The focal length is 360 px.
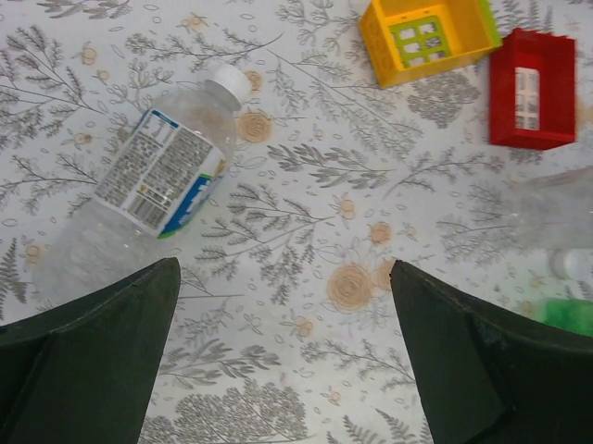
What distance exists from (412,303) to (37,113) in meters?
0.308

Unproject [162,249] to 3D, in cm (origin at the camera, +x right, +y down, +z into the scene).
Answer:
(-10.1, 1.9, 29.0)

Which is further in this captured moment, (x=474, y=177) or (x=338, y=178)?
(x=474, y=177)

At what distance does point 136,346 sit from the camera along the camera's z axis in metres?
0.111

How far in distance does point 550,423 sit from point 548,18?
44.6 centimetres

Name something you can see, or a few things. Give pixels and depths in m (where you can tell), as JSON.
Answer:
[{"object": "red box", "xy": [533, 88], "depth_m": 0.355}, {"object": "clear bottle", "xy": [157, 171]}]

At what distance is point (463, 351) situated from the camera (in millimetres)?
89

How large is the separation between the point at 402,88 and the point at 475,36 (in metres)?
0.078

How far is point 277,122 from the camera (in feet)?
1.024

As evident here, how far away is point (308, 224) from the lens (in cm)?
31.2

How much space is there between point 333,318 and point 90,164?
0.235 m

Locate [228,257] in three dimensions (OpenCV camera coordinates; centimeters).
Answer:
(-5.0, 2.7, 29.9)

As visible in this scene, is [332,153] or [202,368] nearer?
[202,368]

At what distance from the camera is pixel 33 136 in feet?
0.917

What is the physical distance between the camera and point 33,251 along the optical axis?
27.6cm

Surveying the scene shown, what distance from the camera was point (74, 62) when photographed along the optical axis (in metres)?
0.287

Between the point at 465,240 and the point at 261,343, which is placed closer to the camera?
the point at 261,343

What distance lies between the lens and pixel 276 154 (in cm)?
31.1
